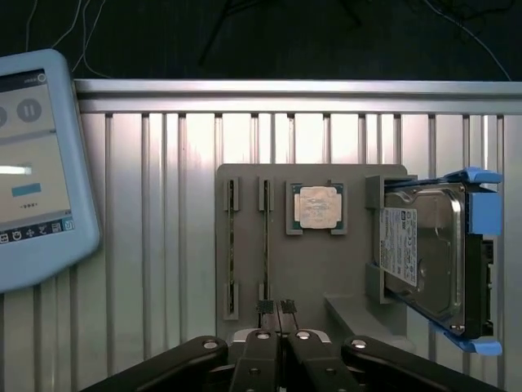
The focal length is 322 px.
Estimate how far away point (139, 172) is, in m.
0.350
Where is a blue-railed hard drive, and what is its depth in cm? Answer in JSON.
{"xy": [424, 254], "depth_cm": 24.0}
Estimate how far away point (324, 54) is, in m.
1.174
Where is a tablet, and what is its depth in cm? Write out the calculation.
Location: (33, 164)
Opposite edges: (50, 49), (50, 276)
Size in the image = 276 - 49 = 227 px
Real size ≈ 22.5 cm
Depth = focal length × real size / size in the image = 322 × 22.5 / 227 = 31.9 cm
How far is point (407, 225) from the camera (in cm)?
26.7
